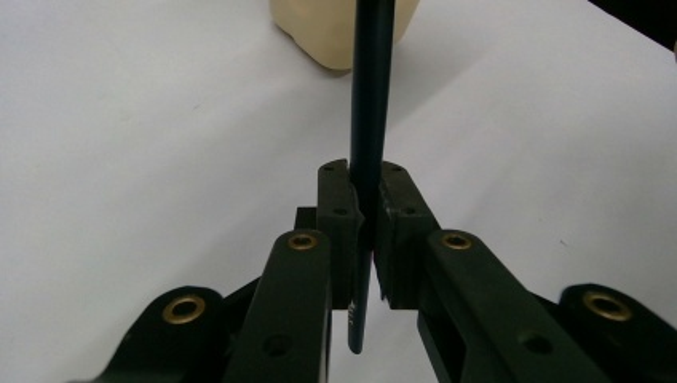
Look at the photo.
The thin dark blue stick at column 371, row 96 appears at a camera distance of 3.4 inches.
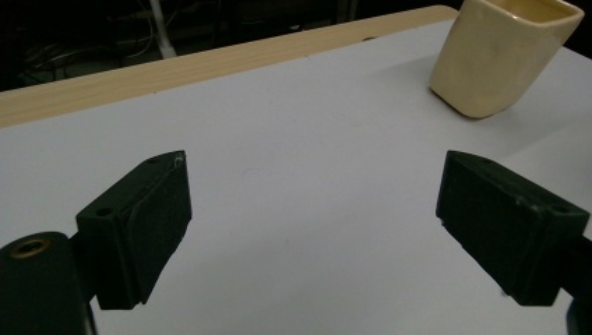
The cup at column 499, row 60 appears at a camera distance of 11.3 inches.
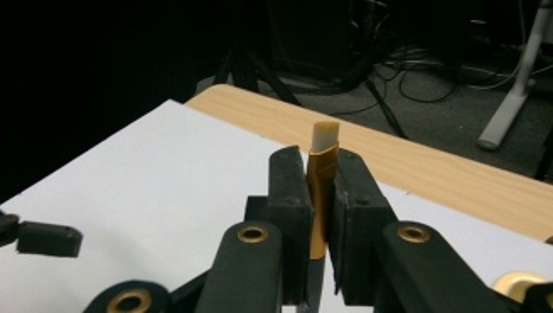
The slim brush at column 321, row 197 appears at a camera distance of 3.7 inches.
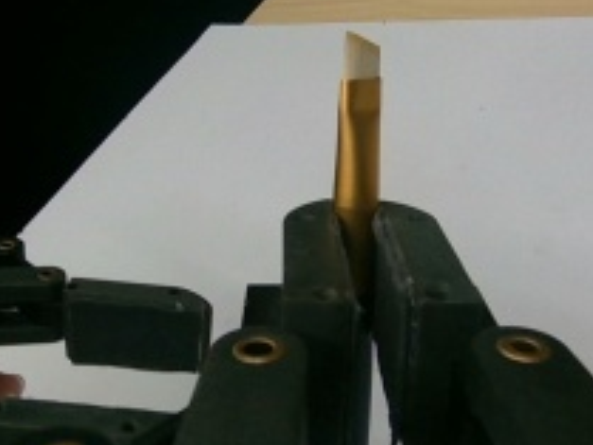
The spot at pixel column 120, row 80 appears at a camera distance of 46.4 inches.
